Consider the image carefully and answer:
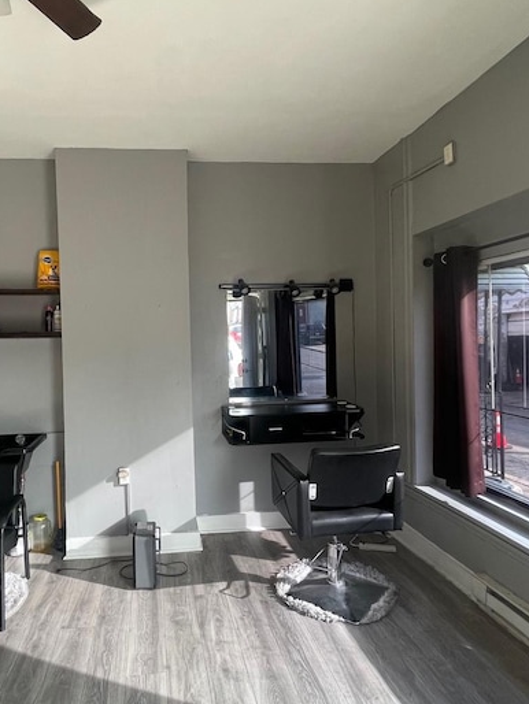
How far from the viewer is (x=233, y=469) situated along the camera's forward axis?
11.7ft

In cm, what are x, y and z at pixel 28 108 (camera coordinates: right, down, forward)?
(-134, -137, 243)

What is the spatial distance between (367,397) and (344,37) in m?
2.50

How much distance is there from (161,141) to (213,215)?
665mm

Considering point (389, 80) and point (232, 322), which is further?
point (232, 322)

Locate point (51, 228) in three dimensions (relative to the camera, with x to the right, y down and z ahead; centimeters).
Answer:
(-159, -91, 322)

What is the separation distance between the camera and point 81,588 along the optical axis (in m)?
2.68

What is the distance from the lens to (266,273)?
142 inches

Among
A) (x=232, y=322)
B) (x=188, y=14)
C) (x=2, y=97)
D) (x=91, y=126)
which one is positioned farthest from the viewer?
(x=232, y=322)

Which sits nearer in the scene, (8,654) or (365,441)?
(8,654)

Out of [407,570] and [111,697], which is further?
[407,570]

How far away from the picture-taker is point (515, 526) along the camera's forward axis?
2.71m

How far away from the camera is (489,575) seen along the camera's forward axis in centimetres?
267

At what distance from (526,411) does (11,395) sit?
10.9 feet

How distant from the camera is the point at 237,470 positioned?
11.7ft

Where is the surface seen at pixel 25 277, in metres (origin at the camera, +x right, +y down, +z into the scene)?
(-1.77, -0.55, 3.19)

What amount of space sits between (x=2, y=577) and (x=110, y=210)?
228 centimetres

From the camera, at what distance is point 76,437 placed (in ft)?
9.92

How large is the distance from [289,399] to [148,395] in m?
1.09

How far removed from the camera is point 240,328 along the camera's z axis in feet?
11.7

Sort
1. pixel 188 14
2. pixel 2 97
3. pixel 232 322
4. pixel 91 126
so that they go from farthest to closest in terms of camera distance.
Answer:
1. pixel 232 322
2. pixel 91 126
3. pixel 2 97
4. pixel 188 14

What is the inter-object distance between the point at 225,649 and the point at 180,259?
2.30 metres

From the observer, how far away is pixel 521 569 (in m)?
2.47
